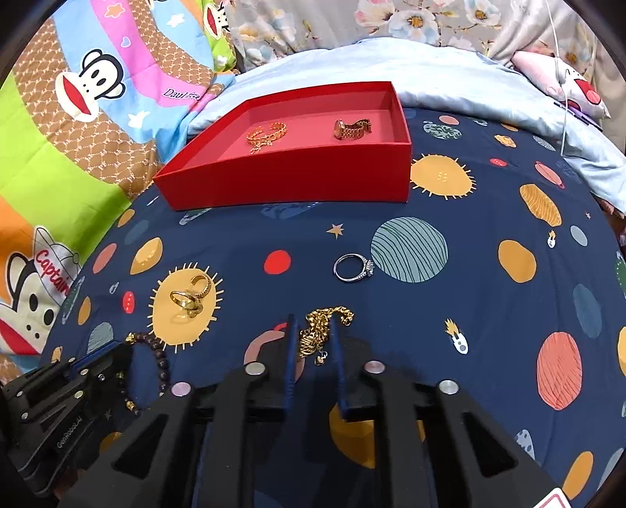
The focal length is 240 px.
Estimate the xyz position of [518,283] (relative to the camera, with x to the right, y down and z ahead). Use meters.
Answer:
(0.129, 0.013, 0.113)

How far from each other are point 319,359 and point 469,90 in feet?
1.60

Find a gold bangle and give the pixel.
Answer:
(268,133)

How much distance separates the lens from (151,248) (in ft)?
0.68

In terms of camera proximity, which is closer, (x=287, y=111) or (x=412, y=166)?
(x=412, y=166)

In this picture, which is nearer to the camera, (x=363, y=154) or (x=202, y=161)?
(x=363, y=154)

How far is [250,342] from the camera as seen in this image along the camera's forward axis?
0.430 ft

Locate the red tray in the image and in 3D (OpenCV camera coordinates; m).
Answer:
(290, 187), at (-0.019, -0.059, 0.181)

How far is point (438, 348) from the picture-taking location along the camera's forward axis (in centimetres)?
10.7

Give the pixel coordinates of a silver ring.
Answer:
(354, 267)

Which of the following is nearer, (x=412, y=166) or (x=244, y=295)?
(x=244, y=295)

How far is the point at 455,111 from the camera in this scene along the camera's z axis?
0.901 feet

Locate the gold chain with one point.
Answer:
(317,332)

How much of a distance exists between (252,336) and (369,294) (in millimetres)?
72

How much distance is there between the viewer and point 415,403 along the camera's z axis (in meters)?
0.06

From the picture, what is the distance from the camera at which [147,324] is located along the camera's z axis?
0.497 feet

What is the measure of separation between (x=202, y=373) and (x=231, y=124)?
0.34 meters

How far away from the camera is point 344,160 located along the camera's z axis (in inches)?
6.00

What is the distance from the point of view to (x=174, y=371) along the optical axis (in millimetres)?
125

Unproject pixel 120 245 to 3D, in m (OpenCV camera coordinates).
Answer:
(-0.243, -0.023, 0.232)

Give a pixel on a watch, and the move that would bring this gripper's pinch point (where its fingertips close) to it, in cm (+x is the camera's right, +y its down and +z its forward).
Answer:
[352,128], offset (4.3, -19.4, 12.1)

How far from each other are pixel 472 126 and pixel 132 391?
0.48m
